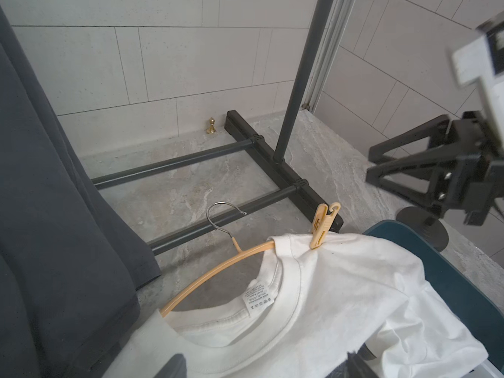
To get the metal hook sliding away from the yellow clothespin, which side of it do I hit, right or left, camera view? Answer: right
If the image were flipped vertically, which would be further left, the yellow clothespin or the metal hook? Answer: the metal hook
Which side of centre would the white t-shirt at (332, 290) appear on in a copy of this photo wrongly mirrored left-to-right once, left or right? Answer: left
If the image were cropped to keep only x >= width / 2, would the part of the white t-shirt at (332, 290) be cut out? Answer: no
